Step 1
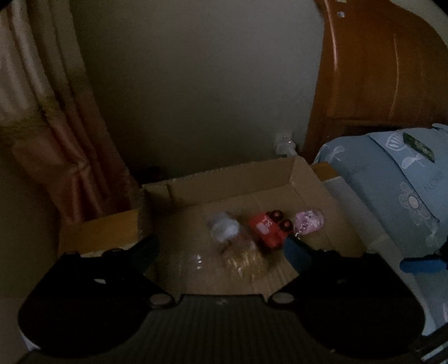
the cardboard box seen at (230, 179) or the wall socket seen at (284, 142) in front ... the cardboard box
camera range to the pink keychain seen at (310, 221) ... 0.273 m
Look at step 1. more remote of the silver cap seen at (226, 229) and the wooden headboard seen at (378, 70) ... the wooden headboard
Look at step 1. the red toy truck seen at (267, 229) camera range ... 0.260 m
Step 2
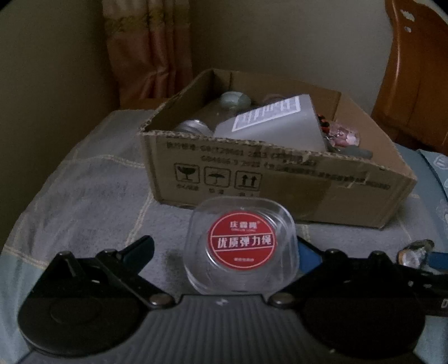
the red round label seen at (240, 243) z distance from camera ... 0.123 m
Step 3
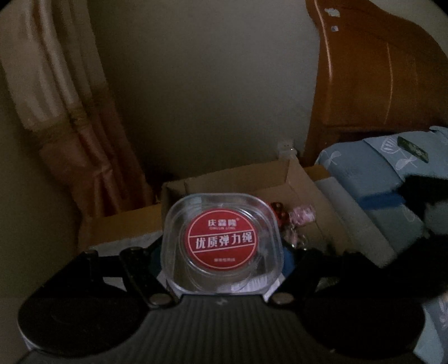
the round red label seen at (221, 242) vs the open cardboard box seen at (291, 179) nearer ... the round red label
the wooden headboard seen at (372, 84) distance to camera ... 0.570 m
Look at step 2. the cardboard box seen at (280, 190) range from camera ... 0.160 m
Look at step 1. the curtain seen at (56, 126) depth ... 0.298 m
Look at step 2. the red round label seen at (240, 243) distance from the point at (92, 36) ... 0.609 m
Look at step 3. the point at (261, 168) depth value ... 0.380 m
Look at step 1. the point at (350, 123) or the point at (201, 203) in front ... the point at (201, 203)
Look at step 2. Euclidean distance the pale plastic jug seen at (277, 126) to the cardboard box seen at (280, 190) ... 0.051 m
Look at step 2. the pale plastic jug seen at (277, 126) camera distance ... 0.135 m
